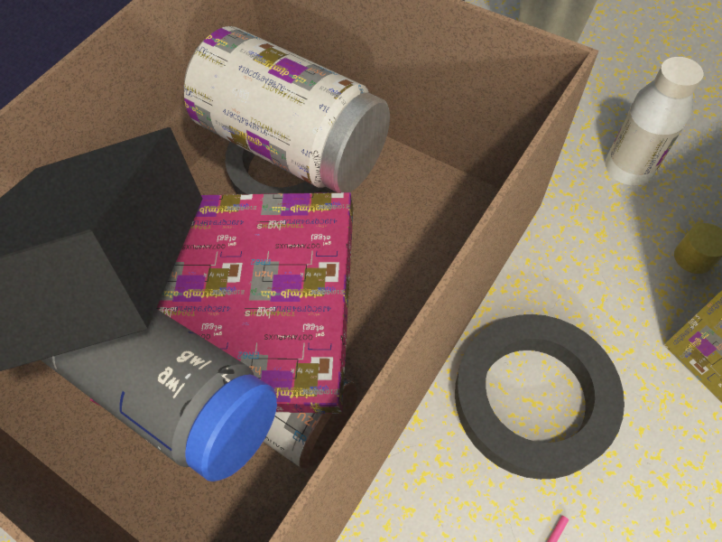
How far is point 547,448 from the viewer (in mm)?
403

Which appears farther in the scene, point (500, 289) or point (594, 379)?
point (500, 289)

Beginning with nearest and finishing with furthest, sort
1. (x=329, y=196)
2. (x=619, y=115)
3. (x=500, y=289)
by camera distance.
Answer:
(x=329, y=196)
(x=500, y=289)
(x=619, y=115)

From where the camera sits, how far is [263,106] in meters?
0.40

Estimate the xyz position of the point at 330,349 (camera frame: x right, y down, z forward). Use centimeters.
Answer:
(-1.9, 4.8, 36.9)

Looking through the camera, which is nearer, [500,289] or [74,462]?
[74,462]

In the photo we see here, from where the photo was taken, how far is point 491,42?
1.362 ft

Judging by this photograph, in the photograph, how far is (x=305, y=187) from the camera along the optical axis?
515 mm

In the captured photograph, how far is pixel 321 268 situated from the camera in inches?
15.58

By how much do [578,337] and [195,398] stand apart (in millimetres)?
284

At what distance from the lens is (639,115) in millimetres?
474

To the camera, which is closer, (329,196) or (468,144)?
(329,196)

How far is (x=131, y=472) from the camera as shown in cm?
42.9

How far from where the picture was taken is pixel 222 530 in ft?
1.34

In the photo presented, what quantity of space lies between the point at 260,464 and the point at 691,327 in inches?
12.65

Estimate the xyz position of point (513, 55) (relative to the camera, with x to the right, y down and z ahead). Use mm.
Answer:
(106, -149, 413)

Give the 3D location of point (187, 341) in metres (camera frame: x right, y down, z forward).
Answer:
(-0.093, 0.038, 0.320)

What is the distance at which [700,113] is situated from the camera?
569mm

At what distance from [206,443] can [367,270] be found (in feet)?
0.80

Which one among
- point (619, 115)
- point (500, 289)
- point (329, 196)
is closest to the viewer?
point (329, 196)

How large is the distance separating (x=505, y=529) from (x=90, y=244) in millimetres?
321

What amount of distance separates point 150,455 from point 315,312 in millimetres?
173

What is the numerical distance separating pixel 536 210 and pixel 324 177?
205mm
